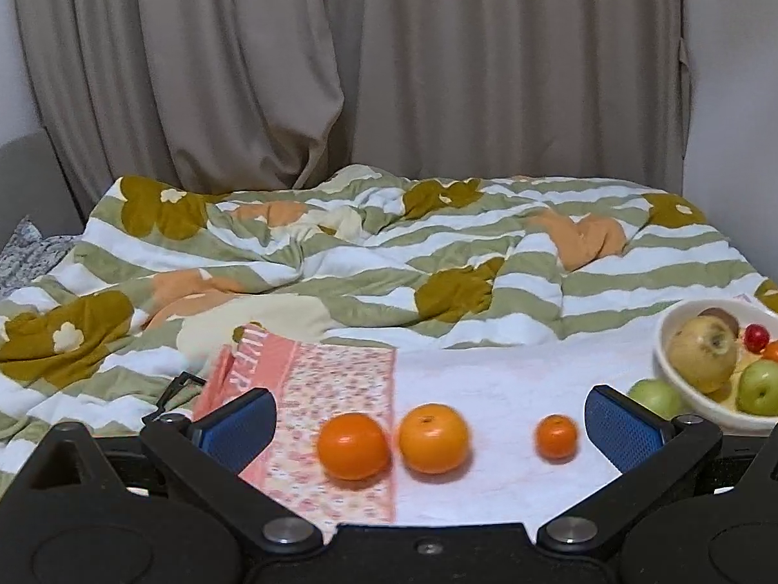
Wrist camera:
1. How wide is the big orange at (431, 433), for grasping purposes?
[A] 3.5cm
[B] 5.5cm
B
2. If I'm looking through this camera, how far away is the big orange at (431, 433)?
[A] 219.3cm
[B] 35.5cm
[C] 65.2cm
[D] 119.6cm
B
